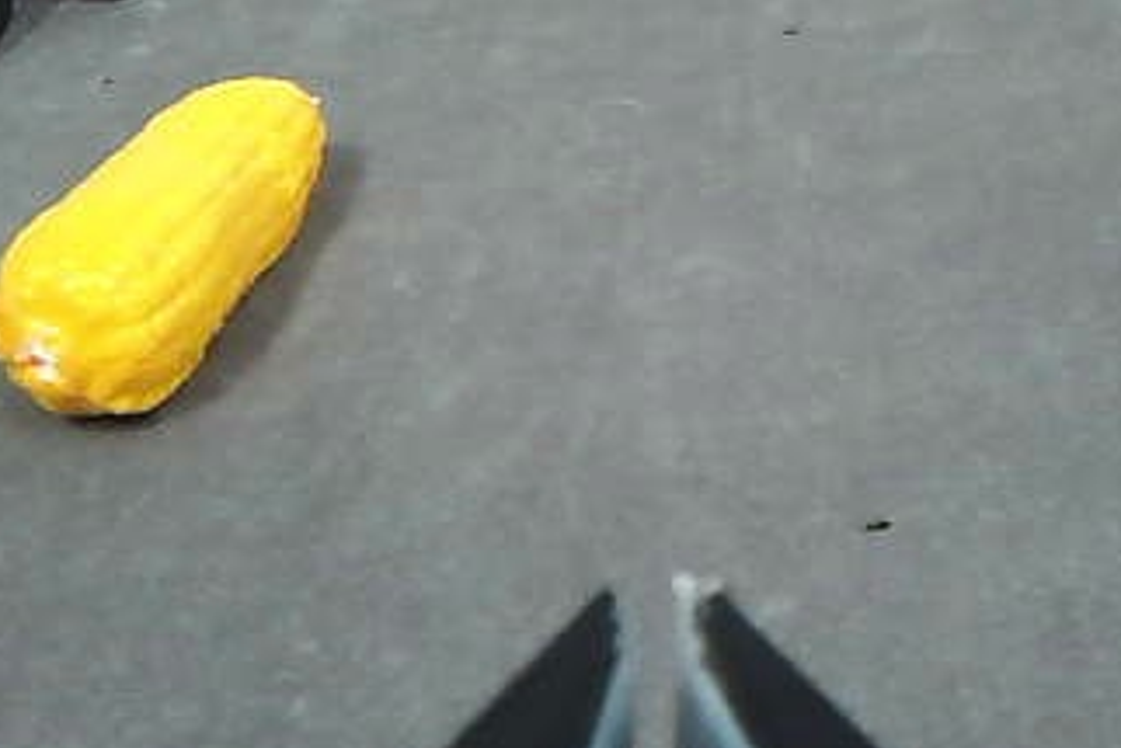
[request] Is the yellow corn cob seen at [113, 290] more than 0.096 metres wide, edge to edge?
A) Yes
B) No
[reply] B
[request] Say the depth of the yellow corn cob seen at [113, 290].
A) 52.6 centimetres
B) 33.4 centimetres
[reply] B
